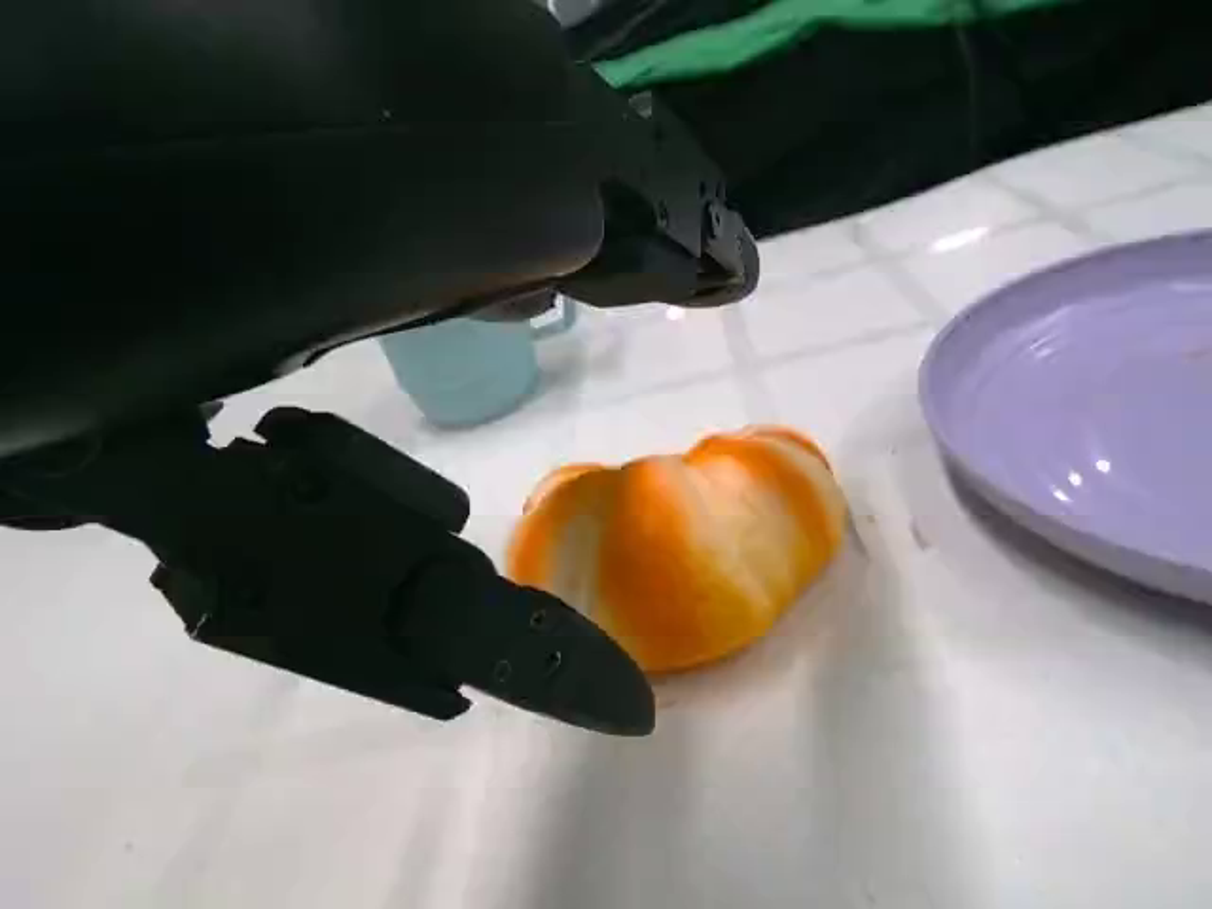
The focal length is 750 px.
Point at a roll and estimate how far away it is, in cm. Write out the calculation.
Location: (682, 546)
Edge pixels: (658, 454), (703, 667)
Apparent size = √((703 − 658)² + (667 − 454)²) = 218 px
Physical size ≈ 5.7 cm
Depth = focal length × physical size / apparent size = 750 × 5.7 / 218 = 19.6 cm
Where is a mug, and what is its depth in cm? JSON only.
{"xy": [464, 370], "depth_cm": 36.8}
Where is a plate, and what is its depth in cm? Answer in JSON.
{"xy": [1089, 427], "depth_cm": 23.6}
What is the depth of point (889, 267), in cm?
40.3
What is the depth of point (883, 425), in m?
0.283
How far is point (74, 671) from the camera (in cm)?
29.8
